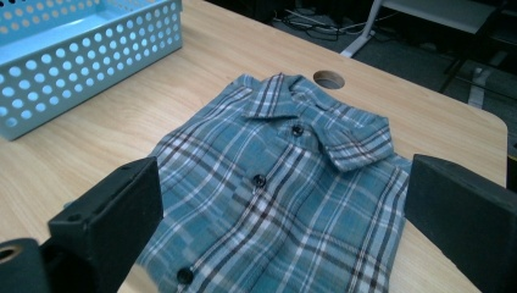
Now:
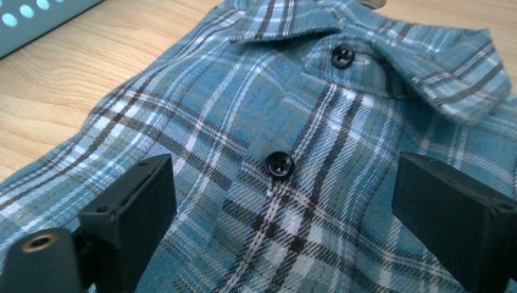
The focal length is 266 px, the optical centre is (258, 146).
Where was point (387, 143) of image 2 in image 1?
[314, 176]
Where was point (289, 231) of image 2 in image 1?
[260, 209]
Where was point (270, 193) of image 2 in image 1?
[254, 192]
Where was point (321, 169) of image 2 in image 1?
[279, 184]
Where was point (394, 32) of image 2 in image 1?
[338, 111]
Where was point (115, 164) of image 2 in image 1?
[176, 173]
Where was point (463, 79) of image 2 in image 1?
[365, 146]
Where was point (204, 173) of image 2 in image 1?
[222, 182]
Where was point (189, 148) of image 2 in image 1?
[215, 169]
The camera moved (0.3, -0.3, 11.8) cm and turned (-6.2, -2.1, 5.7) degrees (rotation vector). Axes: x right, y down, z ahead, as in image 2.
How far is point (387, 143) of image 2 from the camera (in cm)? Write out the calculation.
In image 1: (314, 176)
Lens distortion: small
Without the rotation = (314, 176) rotated by (6.2, 2.1, -5.7) degrees = (325, 141)
Shift in x = 325 - 387 = -62 px
Pixels from centre = 325 - 258 = 67 px
Depth = (focal length × move right - pixels from centre × move ahead) / shift = (266 × 0.3 - 67 × 11.8) / (-62) = (79.8 - 790.6) / (-62) = -710.8 / (-62) = 11.5 cm
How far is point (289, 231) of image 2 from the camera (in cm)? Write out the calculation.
In image 1: (260, 209)
Lens distortion: small
Without the rotation = (260, 209) rotated by (6.2, 2.1, -5.7) degrees = (274, 178)
Shift in y = 178 - 231 = -53 px
Pixels from centre = 178 - 146 = 32 px
Depth = (focal length × move down - pixels from centre × move ahead) / shift = (266 × (-0.3) - 32 × 11.8) / (-53) = (-79.8 - 377.6) / (-53) = -457.4 / (-53) = 8.6 cm
